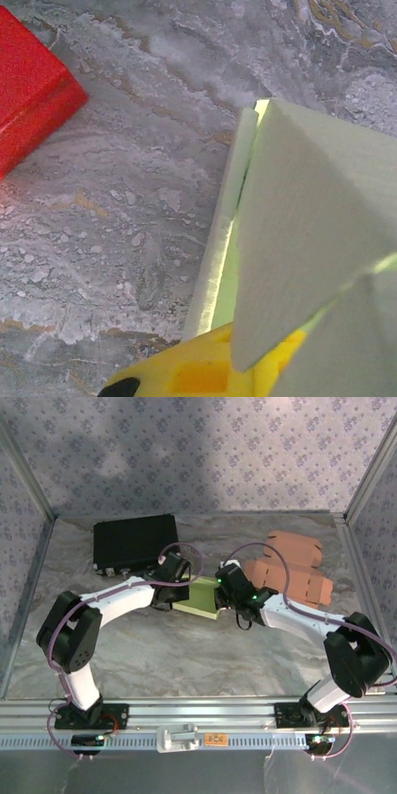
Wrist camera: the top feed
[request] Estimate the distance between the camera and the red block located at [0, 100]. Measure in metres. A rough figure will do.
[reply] 0.11
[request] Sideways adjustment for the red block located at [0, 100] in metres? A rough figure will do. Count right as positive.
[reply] -0.08
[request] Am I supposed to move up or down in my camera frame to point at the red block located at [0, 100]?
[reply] up
